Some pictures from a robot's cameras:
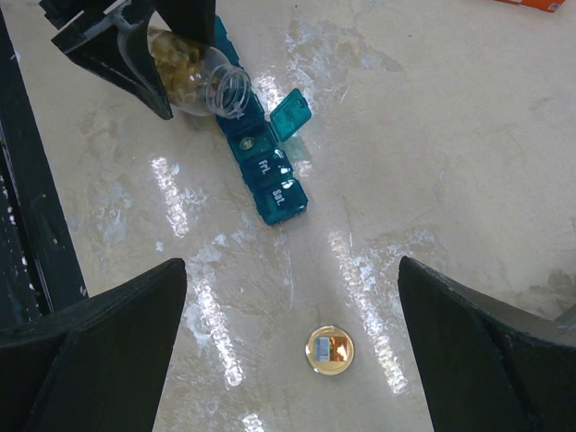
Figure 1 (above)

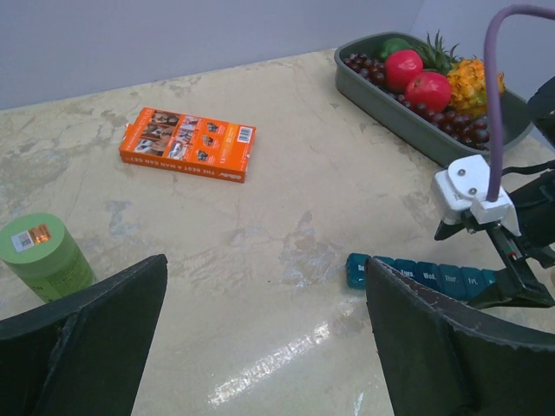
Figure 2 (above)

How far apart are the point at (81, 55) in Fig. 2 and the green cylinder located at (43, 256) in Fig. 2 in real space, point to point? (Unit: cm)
38.0 cm
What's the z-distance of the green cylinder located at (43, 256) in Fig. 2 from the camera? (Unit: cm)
26.6 cm
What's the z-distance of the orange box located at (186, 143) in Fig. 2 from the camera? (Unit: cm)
47.8 cm
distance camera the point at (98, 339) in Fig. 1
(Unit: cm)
8.2 cm
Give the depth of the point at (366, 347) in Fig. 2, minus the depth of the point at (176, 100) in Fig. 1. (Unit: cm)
9.8 cm
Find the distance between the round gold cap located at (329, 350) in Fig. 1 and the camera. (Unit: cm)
28.0 cm
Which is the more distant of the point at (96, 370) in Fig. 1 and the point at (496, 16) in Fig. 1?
the point at (496, 16) in Fig. 1
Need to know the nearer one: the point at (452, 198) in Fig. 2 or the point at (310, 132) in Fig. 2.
the point at (452, 198) in Fig. 2
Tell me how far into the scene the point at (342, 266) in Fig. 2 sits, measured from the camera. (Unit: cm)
42.2 cm
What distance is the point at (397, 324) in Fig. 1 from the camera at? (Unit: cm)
29.4 cm
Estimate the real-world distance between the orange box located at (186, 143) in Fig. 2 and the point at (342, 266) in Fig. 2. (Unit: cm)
27.3 cm
